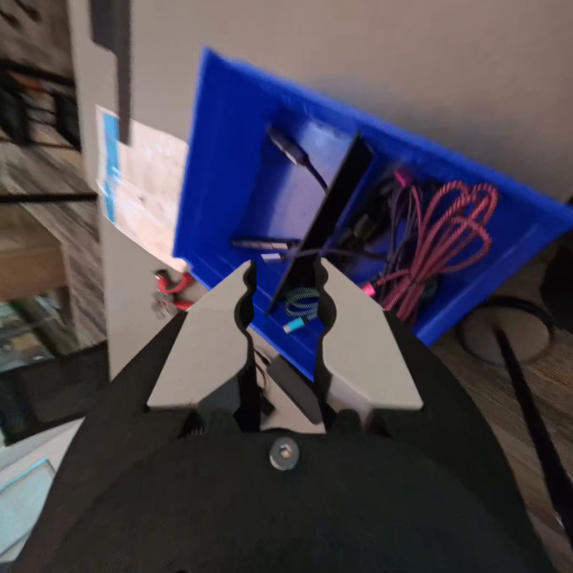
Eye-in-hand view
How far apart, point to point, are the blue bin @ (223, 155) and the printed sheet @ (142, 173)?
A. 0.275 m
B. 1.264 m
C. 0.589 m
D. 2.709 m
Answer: A.
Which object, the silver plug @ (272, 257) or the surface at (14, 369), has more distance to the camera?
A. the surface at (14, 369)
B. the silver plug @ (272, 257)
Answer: A.
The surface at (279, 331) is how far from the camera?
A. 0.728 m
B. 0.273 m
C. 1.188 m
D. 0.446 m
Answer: B.
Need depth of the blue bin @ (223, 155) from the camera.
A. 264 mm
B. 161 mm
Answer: A.
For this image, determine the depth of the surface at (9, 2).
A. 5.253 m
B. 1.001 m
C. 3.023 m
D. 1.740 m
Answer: D.
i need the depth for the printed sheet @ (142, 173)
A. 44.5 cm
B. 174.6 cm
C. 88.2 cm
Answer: A.
